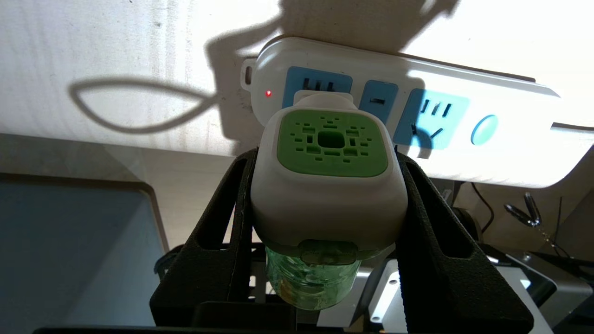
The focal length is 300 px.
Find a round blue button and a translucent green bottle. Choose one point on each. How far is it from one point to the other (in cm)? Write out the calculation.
Round blue button: pixel (485, 128), depth ≈ 17.4 cm
Translucent green bottle: pixel (312, 285), depth ≈ 11.1 cm
Difference across the image ≈ 12.3 cm
Depth difference = 17.4 - 11.1 = 6.3 cm
Distance = √(difference across the image² + depth difference²) = √(12.3² + 6.3²) = 13.8 cm
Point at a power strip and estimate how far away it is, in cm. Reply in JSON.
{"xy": [467, 118], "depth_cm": 17.1}
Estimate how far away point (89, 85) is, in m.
0.193
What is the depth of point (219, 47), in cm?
17.8
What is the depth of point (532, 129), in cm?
17.4
